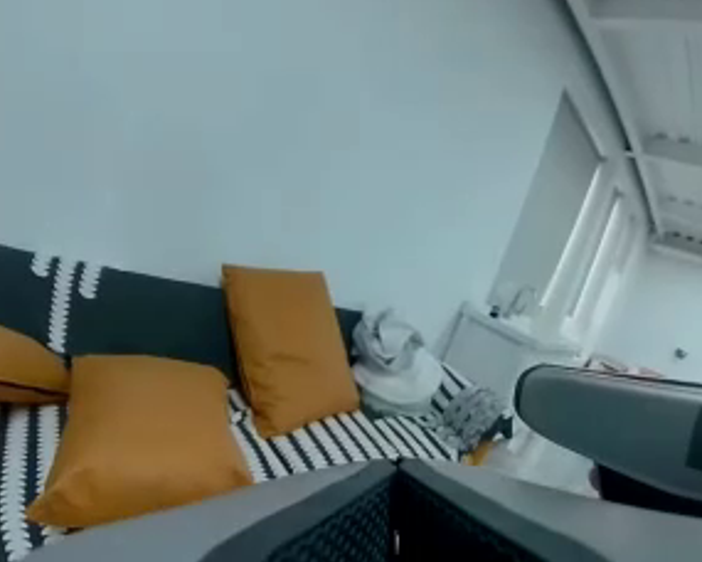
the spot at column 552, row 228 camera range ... 2.57 m
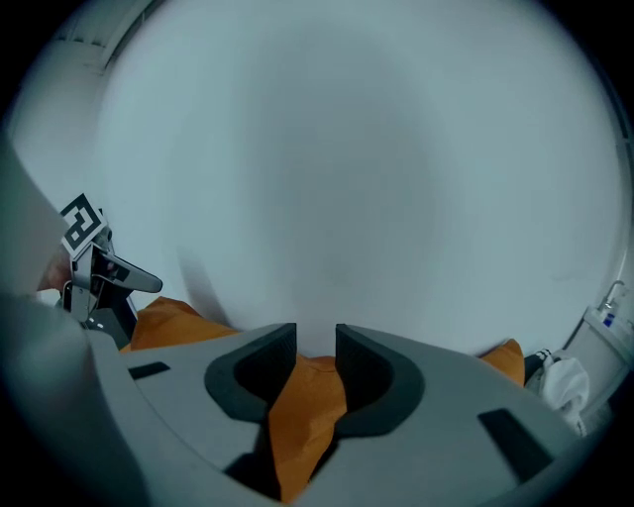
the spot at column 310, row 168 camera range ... 0.17 m
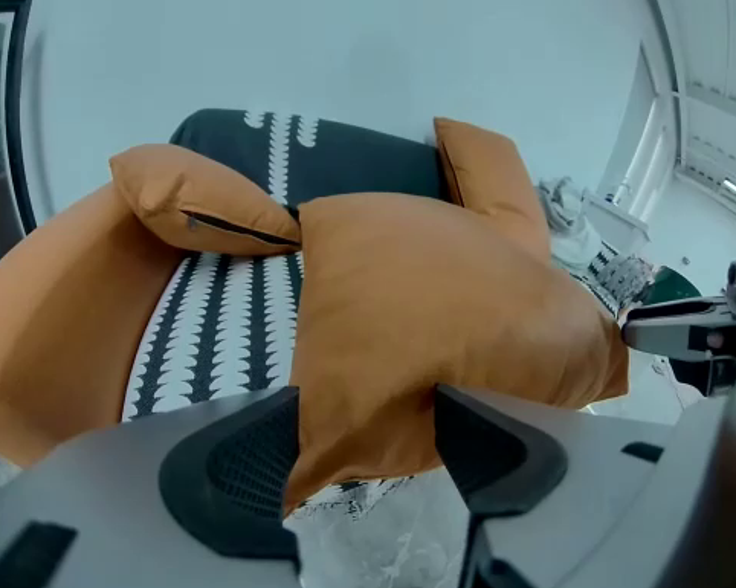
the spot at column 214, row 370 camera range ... 0.24 m
